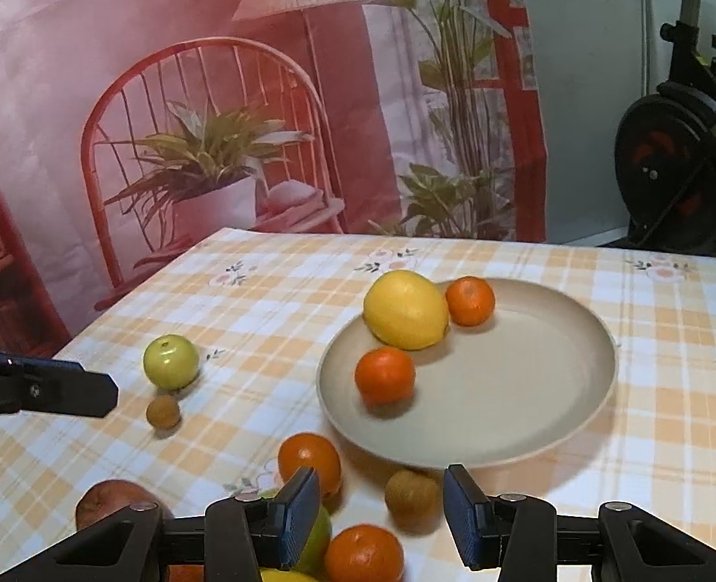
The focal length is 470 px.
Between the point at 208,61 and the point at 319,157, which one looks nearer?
the point at 208,61

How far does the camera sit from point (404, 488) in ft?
0.729

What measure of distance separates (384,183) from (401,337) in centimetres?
61.2

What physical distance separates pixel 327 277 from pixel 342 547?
1.105 feet

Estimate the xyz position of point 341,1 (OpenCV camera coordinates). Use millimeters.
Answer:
(-33, -504, 726)

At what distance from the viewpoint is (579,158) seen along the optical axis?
139.1 cm

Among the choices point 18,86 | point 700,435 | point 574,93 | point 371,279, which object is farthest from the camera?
point 574,93

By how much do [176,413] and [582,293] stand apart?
34.7 cm

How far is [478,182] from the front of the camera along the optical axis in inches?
38.33

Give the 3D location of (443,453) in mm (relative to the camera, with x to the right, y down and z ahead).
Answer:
(49, 92, 261)

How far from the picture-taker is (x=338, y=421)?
11.25 inches

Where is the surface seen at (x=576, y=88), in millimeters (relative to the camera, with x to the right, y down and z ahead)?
(654, -649, 1290)

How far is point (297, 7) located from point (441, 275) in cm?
54.8

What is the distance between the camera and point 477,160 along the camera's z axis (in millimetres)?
955

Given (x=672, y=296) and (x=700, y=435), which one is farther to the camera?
(x=672, y=296)

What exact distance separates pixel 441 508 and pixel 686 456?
14.6cm

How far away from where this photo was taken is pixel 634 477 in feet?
0.705

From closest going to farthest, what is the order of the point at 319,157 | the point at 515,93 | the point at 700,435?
1. the point at 700,435
2. the point at 319,157
3. the point at 515,93

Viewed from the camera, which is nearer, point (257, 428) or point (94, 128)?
point (257, 428)

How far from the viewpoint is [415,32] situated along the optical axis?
2.635 ft

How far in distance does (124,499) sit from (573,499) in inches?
9.29

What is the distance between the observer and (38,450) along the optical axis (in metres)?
0.352

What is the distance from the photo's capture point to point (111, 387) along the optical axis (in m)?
0.179
